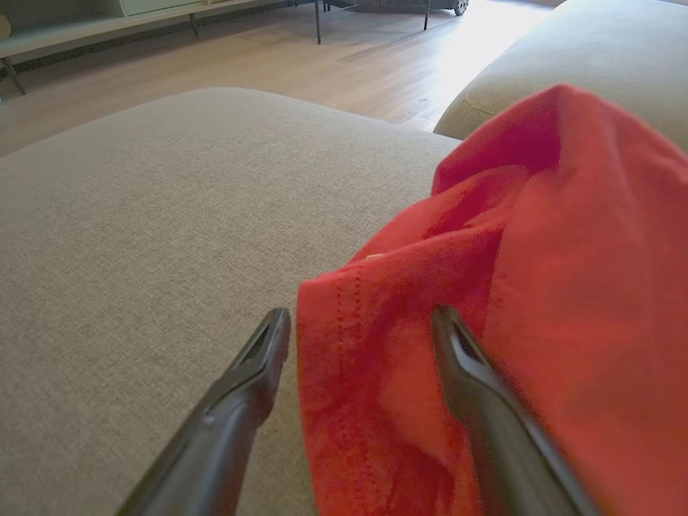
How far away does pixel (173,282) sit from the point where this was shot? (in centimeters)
16.4

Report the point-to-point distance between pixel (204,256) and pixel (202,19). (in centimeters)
261.1

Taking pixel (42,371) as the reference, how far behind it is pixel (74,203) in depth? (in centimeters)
8.5

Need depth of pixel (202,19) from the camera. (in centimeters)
222.1

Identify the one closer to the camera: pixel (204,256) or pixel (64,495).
pixel (64,495)

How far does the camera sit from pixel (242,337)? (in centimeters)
13.9

